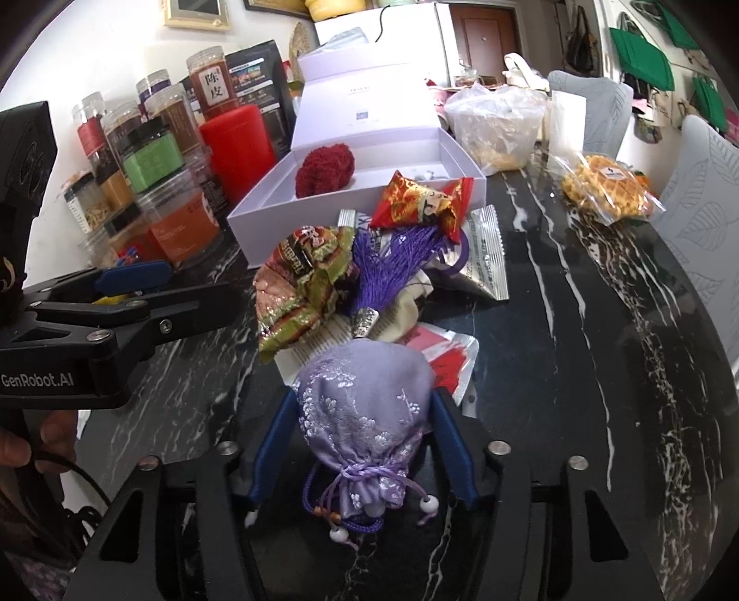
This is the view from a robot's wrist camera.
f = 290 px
dist the purple tassel located at column 397, row 260 to the surface at column 556, row 305: 11.6cm
further back: the surface at column 311, row 302 or the lilac embroidered drawstring pouch located at column 364, row 415: the surface at column 311, row 302
the surface at column 477, row 95 camera distance: 28.8cm
the surface at column 399, row 100 camera range: 34.9cm
camera-to-surface at column 187, row 508 distance: 11.3cm
the purple tassel located at column 397, row 260 distance from viewpoint: 15.9cm
the surface at column 556, row 305 depth value: 16.3cm
sensor-to-surface at column 237, row 188 distance: 35.6cm
